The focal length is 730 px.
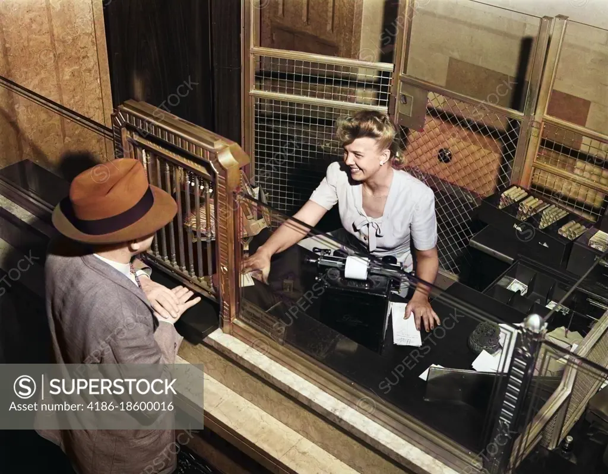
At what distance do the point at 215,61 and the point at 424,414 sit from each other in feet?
9.32

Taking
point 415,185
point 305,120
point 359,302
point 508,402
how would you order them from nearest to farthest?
point 508,402
point 359,302
point 415,185
point 305,120

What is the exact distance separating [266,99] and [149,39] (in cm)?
115

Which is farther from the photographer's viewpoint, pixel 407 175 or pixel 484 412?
pixel 407 175

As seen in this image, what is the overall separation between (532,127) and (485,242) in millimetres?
741

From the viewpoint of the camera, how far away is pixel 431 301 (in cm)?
238

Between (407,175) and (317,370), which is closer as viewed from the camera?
(317,370)

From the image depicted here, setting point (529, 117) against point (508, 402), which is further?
point (529, 117)

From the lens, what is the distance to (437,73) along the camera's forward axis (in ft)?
17.6

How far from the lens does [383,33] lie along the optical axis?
5598 millimetres

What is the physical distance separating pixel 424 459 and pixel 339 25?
4.02 meters

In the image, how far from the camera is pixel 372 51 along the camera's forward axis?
5.69 meters

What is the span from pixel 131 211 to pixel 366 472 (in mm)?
1294

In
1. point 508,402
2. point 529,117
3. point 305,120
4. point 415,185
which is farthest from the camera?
point 305,120

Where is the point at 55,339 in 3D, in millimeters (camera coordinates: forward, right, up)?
(2684, -911, -377)

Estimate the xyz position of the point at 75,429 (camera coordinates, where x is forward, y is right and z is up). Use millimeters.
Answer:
(2807, -878, -740)

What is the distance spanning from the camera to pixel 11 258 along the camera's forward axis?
3.90m

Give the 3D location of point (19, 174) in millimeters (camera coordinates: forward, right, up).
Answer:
(4000, -1553, 344)

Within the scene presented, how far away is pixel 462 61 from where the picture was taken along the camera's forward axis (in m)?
5.18

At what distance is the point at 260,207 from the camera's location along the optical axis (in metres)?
2.55

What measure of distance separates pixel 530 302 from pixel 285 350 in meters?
1.33

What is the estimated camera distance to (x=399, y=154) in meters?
3.35

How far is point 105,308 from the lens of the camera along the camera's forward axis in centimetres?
238
